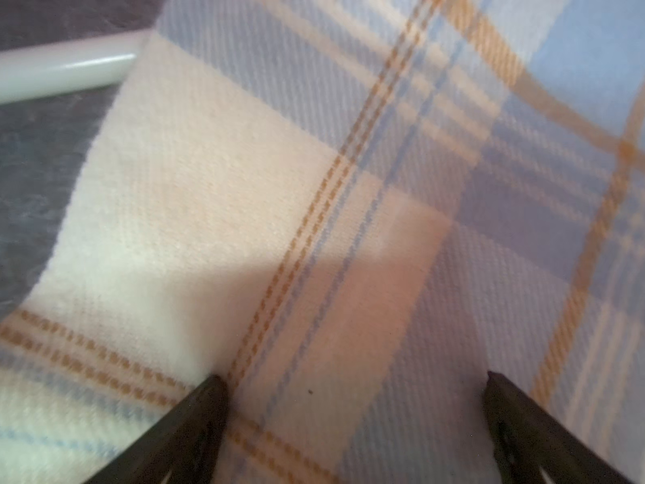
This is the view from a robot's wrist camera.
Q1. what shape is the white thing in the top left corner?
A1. it's long and thin, like a rounded rod or tube.

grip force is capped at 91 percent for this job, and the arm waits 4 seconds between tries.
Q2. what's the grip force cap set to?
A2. 91 percent

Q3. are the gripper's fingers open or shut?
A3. they're open, with a wide gap between them.

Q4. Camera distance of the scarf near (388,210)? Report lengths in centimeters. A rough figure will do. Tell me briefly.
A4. Close to 10 cm.

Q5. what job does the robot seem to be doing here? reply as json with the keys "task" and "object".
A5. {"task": "handling or picking up fabric", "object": "plaid cloth"}

